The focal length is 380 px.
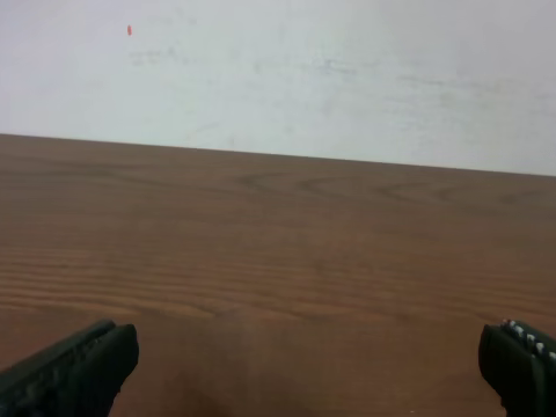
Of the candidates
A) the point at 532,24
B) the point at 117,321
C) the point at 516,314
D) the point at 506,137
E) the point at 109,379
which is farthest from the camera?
the point at 506,137

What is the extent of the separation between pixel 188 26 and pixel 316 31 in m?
0.179

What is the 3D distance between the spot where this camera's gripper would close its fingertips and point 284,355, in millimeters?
214

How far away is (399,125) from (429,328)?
1.224ft

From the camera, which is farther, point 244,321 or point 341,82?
point 341,82

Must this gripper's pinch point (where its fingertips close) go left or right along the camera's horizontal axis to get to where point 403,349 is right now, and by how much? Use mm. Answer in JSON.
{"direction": "right", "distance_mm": 96}

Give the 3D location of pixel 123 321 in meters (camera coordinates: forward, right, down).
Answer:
(0.313, -0.124, 0.091)

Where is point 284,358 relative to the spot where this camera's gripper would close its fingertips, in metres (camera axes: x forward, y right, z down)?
(0.195, -0.002, 0.082)

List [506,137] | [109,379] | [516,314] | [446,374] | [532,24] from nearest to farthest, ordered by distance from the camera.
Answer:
[109,379]
[446,374]
[516,314]
[532,24]
[506,137]

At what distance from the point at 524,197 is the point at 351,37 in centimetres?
36.2

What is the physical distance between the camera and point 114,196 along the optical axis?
0.477m

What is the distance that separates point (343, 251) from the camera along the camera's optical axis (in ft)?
1.345

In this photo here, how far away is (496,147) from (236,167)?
17.40 inches

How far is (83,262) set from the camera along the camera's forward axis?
37.0cm

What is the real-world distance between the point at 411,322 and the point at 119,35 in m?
0.526

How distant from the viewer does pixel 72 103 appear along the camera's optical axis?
58.9cm

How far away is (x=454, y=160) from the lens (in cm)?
63.0

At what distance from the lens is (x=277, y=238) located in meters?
0.424

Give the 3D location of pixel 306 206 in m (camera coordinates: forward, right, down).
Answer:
(0.486, 0.037, -0.002)

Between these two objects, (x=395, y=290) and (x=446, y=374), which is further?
(x=395, y=290)

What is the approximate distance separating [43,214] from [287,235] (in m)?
0.270

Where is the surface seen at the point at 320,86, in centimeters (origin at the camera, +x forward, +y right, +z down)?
(56.9, 6.5, -18.6)

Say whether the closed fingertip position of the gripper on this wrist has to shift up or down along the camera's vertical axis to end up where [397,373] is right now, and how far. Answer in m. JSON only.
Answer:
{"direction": "down", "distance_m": 0.093}

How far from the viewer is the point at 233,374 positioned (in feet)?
0.908

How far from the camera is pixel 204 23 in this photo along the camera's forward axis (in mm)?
529

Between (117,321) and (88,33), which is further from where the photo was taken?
(88,33)

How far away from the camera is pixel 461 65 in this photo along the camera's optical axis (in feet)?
1.801
